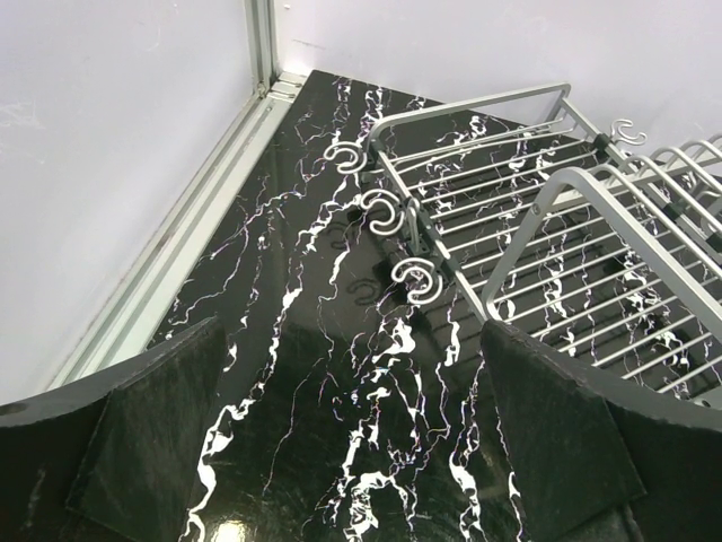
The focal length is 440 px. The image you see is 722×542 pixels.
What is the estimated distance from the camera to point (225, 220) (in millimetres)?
513

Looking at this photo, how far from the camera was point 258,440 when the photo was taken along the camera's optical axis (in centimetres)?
38.5

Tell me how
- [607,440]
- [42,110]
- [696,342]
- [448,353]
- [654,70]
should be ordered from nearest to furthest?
[607,440], [42,110], [448,353], [696,342], [654,70]

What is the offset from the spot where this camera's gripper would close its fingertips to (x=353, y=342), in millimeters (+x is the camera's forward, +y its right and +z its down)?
(297, -7, 49)

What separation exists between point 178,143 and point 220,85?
117mm

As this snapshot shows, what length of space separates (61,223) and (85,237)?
0.118 ft

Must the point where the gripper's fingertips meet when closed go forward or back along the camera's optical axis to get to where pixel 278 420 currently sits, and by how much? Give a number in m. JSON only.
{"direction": "forward", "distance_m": 0.247}

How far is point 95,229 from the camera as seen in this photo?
1.444 ft

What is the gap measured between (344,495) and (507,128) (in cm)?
55.5

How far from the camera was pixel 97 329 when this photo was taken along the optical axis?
0.452 meters

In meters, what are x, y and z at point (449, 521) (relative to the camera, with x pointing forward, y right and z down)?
(0.366, 0.073, 0.206)

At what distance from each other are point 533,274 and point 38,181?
0.500 metres

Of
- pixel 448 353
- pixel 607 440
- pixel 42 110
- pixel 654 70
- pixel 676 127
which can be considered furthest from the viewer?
pixel 676 127

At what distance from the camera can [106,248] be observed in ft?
1.526

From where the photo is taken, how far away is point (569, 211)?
551 millimetres

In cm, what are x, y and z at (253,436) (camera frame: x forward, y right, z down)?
(38.7, -9.6, 14.2)

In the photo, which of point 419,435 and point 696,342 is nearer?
point 419,435

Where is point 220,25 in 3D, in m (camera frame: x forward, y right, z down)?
(0.553, -0.180, -0.317)

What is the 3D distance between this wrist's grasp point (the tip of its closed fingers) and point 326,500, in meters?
0.276

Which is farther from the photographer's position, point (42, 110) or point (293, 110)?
point (293, 110)

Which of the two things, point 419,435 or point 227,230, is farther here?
point 227,230

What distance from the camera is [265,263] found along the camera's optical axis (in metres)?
0.486

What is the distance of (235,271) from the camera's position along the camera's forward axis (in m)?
0.476

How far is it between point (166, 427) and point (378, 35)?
0.646 m

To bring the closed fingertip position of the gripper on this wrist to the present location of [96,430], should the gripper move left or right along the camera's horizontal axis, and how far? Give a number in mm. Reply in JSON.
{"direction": "left", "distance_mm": 43}

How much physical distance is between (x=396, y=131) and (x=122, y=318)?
42.9 cm

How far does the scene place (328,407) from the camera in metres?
0.408
